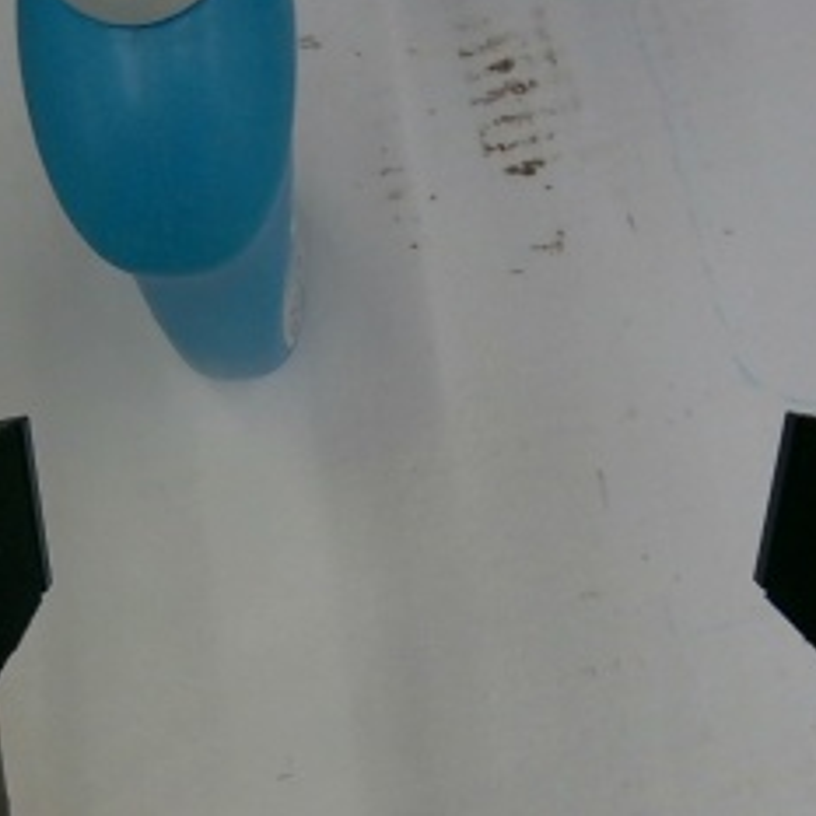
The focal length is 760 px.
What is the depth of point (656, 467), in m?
0.29
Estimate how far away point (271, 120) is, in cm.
14.4
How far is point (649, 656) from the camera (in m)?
0.28
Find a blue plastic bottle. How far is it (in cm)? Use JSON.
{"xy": [155, 54], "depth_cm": 12.9}
